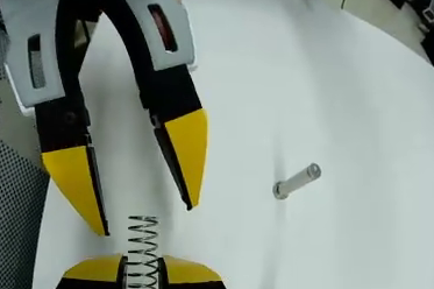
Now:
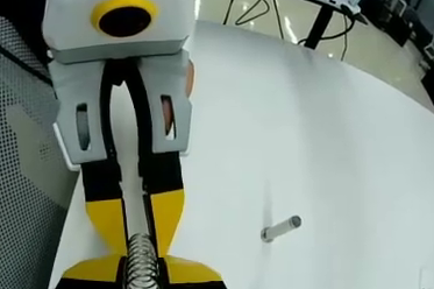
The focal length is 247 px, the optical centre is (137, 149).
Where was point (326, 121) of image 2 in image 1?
[332, 67]
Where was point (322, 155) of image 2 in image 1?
[332, 102]
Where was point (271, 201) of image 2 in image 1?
[282, 155]
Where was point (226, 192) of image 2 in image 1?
[230, 142]
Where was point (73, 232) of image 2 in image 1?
[60, 199]
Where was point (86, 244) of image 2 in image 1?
[75, 211]
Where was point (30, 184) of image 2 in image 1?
[9, 150]
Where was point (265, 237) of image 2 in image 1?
[279, 193]
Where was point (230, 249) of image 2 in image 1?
[240, 208]
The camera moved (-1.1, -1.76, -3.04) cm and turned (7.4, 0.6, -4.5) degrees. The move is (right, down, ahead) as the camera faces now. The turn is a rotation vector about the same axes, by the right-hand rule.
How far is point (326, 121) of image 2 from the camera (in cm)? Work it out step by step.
Same point in image 1: (332, 67)
Lens distortion: too large to triangulate
Depth by eye ≈ 29.8 cm
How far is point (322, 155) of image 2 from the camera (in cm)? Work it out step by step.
Same point in image 1: (332, 102)
Lens distortion: too large to triangulate
Depth by eye ≈ 27.0 cm
